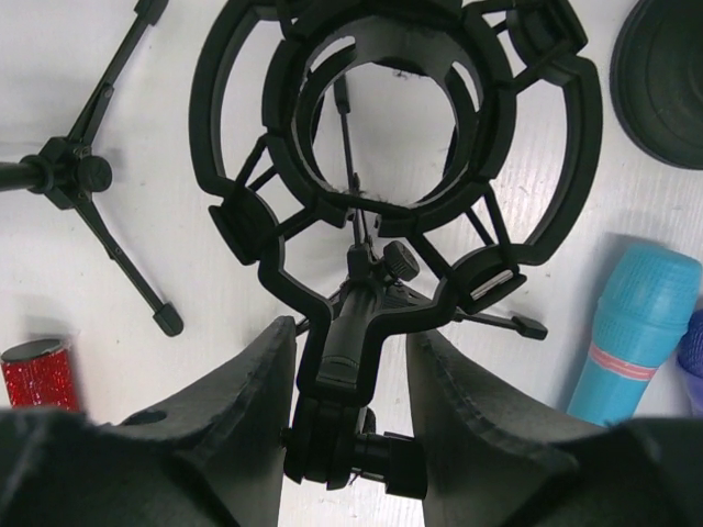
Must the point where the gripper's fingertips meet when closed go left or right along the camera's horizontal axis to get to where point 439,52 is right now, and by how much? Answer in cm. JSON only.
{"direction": "right", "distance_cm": 1.9}

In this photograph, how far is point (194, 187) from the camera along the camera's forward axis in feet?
1.004

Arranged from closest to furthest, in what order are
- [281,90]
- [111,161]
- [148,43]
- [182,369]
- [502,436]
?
[502,436]
[281,90]
[148,43]
[111,161]
[182,369]

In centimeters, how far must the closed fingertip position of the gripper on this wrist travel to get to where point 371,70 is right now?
18.0

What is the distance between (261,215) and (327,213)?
0.017 m

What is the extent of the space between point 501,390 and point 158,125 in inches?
11.07

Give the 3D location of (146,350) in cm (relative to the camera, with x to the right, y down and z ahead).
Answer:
(-14.8, 6.3, 34.3)

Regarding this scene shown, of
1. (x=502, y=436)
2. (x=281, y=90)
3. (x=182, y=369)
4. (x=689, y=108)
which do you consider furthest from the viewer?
(x=182, y=369)

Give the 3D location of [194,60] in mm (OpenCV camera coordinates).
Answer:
(-94, -122, 285)

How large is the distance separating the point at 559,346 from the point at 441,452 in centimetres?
24.0

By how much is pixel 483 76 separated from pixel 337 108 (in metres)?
0.193

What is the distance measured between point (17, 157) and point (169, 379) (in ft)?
0.599

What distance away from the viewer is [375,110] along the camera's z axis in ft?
0.914

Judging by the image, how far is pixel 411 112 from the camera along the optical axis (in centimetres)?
27.6

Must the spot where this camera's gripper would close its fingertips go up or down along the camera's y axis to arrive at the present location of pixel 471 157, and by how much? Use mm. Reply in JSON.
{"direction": "up", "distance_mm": 42}

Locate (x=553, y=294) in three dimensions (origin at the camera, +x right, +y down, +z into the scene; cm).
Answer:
(12.5, 2.0, 29.3)

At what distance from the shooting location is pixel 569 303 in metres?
0.292

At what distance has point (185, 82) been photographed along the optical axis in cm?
29.0

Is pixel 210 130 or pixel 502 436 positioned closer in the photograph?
pixel 502 436

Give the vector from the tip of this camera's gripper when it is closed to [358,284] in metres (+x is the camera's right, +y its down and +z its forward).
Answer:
(0.003, -0.009, 0.072)

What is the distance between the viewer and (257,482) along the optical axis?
8.5cm

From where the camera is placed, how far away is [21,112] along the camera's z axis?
1.014 ft

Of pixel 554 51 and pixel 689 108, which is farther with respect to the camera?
pixel 689 108

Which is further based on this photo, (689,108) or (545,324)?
(545,324)

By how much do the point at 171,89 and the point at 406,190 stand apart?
15.7cm

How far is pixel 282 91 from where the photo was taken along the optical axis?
0.320ft

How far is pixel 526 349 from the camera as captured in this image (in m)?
0.304
